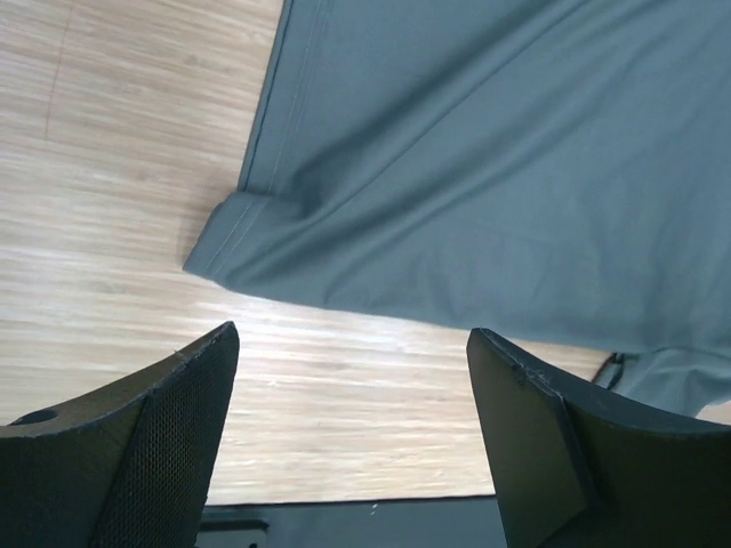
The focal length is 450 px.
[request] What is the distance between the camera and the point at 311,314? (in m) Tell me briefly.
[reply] The distance between the lens and the point at 311,314 is 0.306 meters.
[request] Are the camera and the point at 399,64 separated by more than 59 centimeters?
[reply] nope
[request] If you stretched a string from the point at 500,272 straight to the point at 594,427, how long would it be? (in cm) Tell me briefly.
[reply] The straight-line distance between the point at 500,272 and the point at 594,427 is 28.3 centimeters.
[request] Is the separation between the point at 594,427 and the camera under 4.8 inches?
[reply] yep
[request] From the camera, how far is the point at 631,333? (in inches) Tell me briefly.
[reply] The point at 631,333 has a depth from the camera of 15.8 inches.
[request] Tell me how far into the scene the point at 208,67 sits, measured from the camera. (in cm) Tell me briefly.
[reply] The point at 208,67 has a depth from the camera of 25.1 centimeters.
